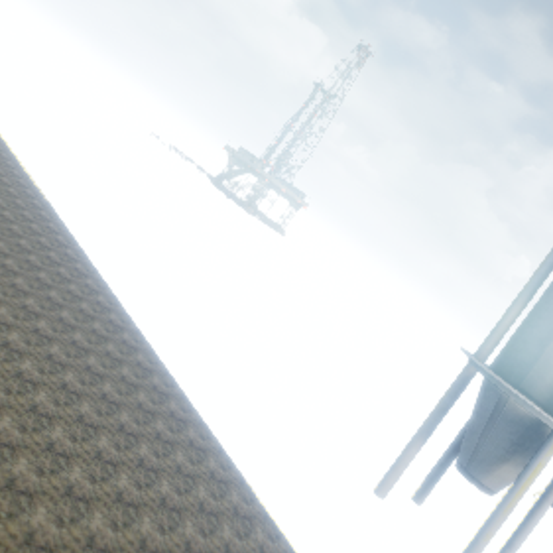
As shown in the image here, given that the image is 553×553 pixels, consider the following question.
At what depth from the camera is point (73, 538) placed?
9450mm

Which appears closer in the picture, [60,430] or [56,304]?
[60,430]

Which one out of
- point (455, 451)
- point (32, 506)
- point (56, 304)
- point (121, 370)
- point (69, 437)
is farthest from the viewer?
point (455, 451)

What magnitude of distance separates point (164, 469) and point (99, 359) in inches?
145

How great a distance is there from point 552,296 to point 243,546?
39.3 ft

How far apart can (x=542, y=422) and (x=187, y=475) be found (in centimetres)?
1050

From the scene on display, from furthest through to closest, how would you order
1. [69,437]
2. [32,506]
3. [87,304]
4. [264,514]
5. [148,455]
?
[87,304] → [264,514] → [148,455] → [69,437] → [32,506]

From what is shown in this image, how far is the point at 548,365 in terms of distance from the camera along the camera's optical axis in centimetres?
1801

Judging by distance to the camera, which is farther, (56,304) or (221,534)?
(56,304)

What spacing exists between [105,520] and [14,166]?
66.3 ft

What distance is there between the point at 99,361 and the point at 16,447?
4861 mm

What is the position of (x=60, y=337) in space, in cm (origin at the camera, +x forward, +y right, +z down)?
(1493, -490, 132)

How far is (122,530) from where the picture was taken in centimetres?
1033

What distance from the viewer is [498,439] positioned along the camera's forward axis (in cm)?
1862

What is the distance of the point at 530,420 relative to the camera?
59.4 ft

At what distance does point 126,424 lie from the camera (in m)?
13.4

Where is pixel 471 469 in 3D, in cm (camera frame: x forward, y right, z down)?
(1920, 591, 569)

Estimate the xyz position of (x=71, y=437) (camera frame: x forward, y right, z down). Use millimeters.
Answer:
(11641, -3559, 2780)

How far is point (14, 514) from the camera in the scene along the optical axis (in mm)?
9098

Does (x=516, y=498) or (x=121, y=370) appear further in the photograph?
(x=516, y=498)

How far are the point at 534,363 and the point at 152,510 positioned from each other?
1195cm

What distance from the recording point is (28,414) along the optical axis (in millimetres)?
11406

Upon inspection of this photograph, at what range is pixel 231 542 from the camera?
39.6 ft
